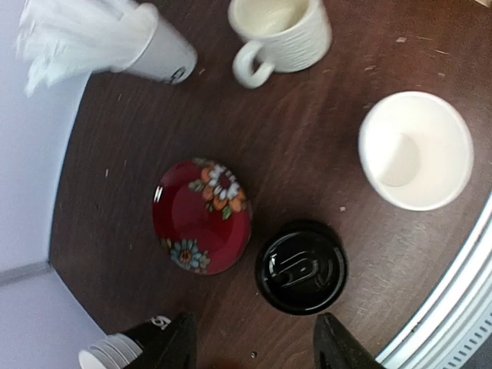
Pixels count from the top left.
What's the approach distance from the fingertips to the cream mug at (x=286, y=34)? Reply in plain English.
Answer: The forward distance from the fingertips along the gripper's pointing direction to the cream mug at (x=286, y=34) is 19.5 centimetres.
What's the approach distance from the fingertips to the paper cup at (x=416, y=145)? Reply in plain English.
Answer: The forward distance from the fingertips along the gripper's pointing direction to the paper cup at (x=416, y=145) is 18.3 centimetres.
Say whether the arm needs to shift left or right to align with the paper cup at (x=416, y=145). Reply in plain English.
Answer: To bring the tool in line with the paper cup at (x=416, y=145), nudge it right.
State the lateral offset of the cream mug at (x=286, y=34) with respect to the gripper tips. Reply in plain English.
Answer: The TCP must translate sideways to align with the cream mug at (x=286, y=34), by 2.9 centimetres to the right.
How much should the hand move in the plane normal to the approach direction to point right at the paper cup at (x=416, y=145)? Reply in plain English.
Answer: In the gripper's frame, pointing the fingers straight at the paper cup at (x=416, y=145) calls for a shift of 17.8 centimetres to the right and 3.2 centimetres up.
